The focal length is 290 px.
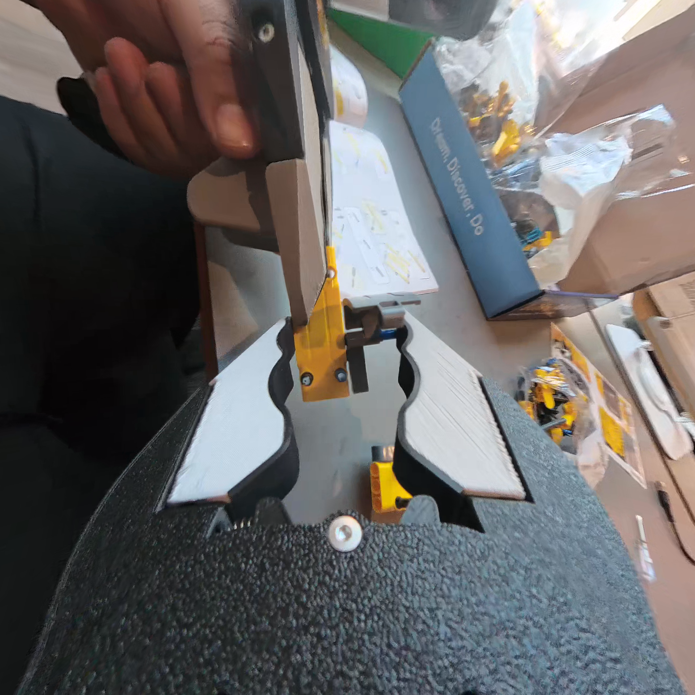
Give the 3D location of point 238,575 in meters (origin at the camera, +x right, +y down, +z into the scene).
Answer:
(-0.017, 0.036, 0.046)

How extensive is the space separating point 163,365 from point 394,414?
0.28m

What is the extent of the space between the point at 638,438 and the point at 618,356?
0.14 m

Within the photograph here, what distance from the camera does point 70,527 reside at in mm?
171

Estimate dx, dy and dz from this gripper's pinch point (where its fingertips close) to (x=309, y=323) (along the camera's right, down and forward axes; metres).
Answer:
(-0.017, 0.003, -0.017)

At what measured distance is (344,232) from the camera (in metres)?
0.23

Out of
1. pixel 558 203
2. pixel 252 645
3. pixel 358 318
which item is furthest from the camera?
pixel 558 203

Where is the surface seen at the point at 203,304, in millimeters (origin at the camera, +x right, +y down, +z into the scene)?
(-78, -23, 159)

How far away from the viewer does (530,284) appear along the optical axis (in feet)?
0.85

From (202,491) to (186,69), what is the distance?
162 mm

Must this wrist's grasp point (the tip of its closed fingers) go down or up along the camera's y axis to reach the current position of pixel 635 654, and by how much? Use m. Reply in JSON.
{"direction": "down", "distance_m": 0.058}

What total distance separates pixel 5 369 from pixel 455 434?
274mm

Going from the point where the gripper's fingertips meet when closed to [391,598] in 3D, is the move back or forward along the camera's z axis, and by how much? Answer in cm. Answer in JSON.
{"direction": "back", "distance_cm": 10.9}

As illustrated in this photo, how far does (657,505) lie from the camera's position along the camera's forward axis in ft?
1.17

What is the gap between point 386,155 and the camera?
0.925 feet

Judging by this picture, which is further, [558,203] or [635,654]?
[558,203]

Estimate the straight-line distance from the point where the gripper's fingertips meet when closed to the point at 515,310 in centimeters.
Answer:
20.7

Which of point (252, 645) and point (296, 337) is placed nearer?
point (252, 645)

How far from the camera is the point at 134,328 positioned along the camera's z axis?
28.0 centimetres

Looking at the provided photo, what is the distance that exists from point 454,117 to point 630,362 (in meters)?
0.50

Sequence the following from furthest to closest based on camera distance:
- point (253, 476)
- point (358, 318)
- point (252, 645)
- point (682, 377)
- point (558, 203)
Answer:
point (682, 377), point (558, 203), point (358, 318), point (253, 476), point (252, 645)

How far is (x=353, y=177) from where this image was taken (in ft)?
0.82

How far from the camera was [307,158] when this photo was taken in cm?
10.9

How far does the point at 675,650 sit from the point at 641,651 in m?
0.41

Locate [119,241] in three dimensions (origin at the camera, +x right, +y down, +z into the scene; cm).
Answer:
(-19.4, -9.1, 24.9)

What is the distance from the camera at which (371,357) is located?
0.648 feet

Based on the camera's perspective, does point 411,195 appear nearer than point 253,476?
No
